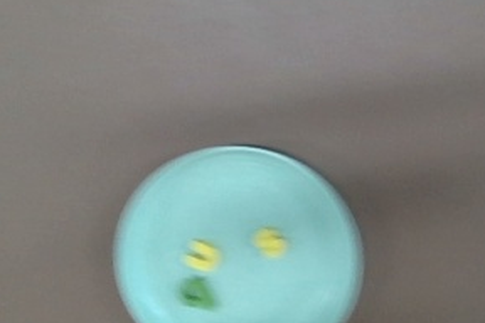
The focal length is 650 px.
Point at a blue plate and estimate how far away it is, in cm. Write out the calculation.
Position in the image: (236, 241)
Edges: (115, 259), (361, 259)
Apparent size = 361 - 115 = 246 px
Real size ~ 20.6 cm
Depth = focal length * real size / apparent size = 650 * 20.6 / 246 = 54.4 cm
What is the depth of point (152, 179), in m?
0.536
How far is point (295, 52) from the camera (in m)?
0.536
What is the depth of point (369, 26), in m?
0.528
